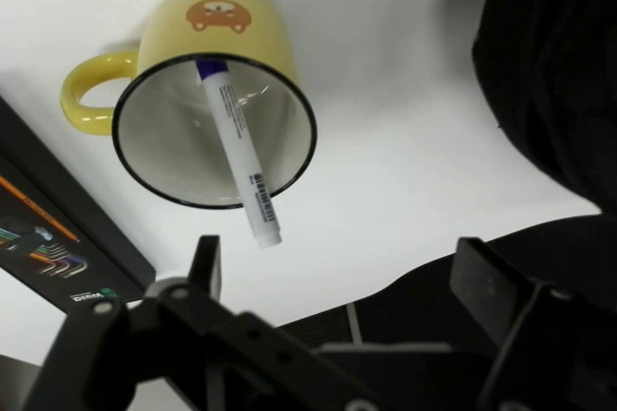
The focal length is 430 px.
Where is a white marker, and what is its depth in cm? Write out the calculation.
Pixel: (239, 142)
Opposite edges: (226, 156), (253, 147)
Span in the image = √((253 − 226)² + (156 − 147)²) = 28 px
True span ≈ 1.5 cm
Distance from the camera = focal length × true span ÷ span in the image = 430 × 1.5 ÷ 28 = 23.0 cm
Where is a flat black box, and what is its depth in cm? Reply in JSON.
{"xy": [8, 187], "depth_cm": 29.9}
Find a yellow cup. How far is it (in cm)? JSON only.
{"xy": [167, 39], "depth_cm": 19.1}
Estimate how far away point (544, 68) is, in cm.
19.3
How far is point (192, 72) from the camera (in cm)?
26.3
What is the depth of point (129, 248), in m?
0.403
